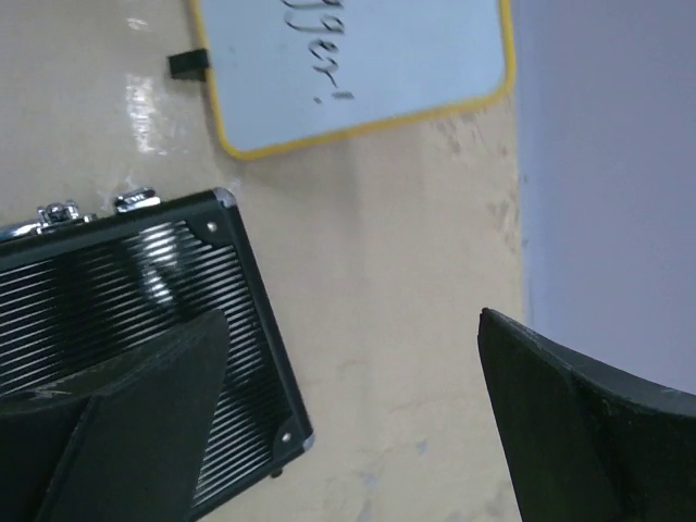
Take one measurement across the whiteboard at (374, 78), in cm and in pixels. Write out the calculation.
Physical size ≈ 21.2 cm
Opposite edges: (208, 78), (510, 78)
Size in the image = 510 − 208 = 302 px
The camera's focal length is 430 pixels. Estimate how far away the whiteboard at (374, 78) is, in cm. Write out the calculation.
Distance from the camera = focal length × physical size ÷ size in the image = 430 × 21.2 ÷ 302 = 30.2 cm
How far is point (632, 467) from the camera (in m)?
0.07
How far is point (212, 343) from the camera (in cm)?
12.8
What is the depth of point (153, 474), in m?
0.09
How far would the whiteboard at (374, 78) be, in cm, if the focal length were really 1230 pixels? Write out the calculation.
Distance from the camera = focal length × physical size ÷ size in the image = 1230 × 21.2 ÷ 302 = 86.3 cm
